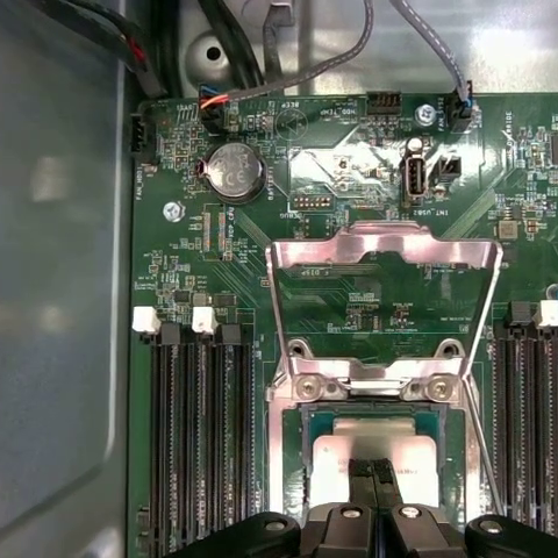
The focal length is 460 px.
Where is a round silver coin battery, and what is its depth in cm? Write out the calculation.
Position in the image: (236, 171)
Endpoints: (215, 148), (256, 196)
Span in the image = √((256 − 215)² + (196 − 148)²) = 63 px
True span ≈ 2.3 cm
Distance from the camera = focal length × true span ÷ span in the image = 460 × 2.3 ÷ 63 = 16.8 cm
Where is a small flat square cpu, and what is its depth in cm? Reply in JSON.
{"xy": [371, 441], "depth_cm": 15.9}
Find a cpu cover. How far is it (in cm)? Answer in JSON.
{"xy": [384, 237], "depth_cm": 11.5}
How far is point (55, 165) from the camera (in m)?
0.133
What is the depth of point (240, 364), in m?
0.167
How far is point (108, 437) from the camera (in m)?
0.162
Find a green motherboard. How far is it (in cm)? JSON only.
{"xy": [524, 208], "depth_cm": 16.9}
